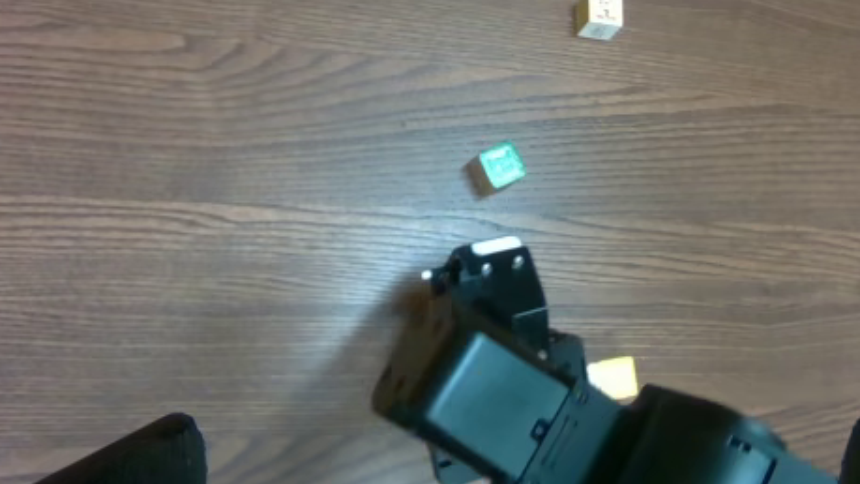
Where along the depth axis is the yellow block at <613, 372>, counting from the camera? -> 0.465 m
Measure the sideways offset of the yellow block at <613, 372> from the jaws. -> right 0.076 m
